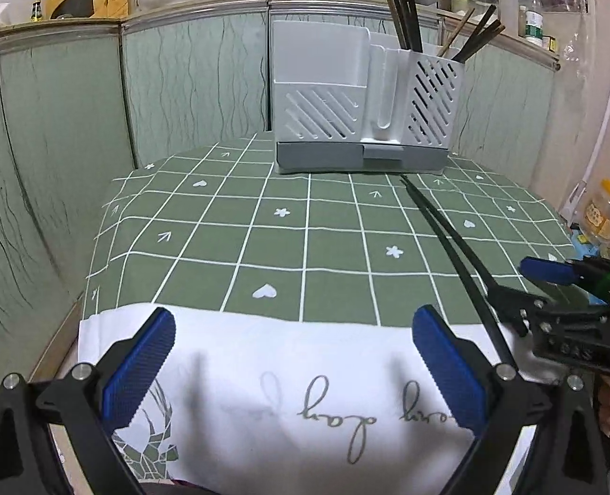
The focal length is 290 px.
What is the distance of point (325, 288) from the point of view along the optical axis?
0.653 feet

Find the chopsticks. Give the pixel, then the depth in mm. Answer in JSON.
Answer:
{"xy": [448, 243], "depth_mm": 244}

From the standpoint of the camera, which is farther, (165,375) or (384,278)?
(384,278)

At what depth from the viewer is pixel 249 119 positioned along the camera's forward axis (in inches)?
28.93

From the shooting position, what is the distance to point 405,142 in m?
0.340

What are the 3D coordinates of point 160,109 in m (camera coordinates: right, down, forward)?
(-0.422, -0.402, 0.710)

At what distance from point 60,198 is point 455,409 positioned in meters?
0.778

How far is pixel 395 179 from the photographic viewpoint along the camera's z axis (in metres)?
0.348

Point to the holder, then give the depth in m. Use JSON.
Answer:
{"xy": [363, 106], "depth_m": 0.304}

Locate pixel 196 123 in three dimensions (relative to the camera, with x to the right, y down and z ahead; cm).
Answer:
(-30.7, -35.4, 74.0)

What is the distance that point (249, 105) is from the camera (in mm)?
709

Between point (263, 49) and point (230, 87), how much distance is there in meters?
0.138

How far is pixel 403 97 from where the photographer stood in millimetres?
303

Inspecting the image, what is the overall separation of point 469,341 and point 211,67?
814 millimetres

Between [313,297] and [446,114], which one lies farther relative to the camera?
[446,114]

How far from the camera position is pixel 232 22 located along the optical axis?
0.567 m

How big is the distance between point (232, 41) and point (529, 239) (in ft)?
2.506

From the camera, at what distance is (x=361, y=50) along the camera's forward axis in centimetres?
26.9

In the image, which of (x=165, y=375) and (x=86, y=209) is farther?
(x=86, y=209)
